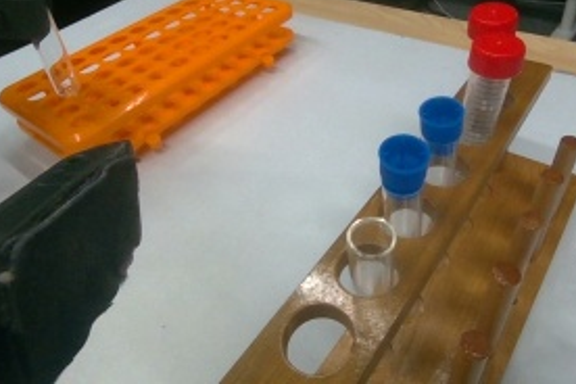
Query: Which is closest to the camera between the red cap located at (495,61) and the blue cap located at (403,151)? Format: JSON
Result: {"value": "blue cap"}
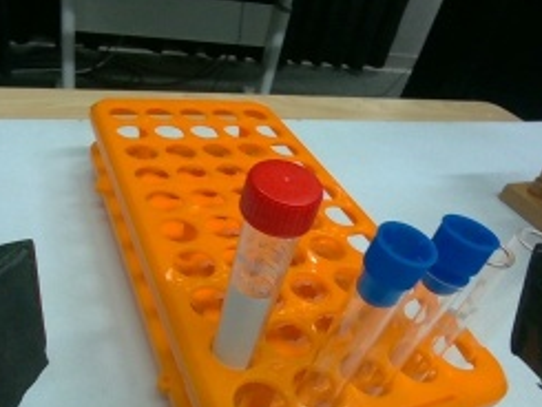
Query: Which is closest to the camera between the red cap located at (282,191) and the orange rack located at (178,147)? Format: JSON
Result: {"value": "red cap"}
